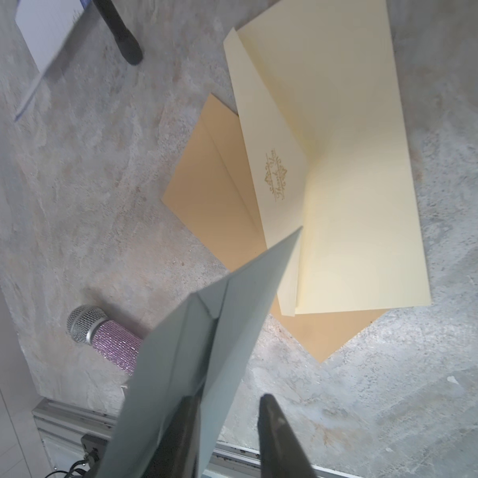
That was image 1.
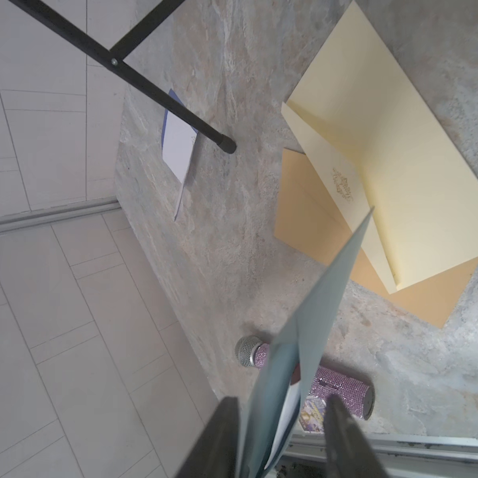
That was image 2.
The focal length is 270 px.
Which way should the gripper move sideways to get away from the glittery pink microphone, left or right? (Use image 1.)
right
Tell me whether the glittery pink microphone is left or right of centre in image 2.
right
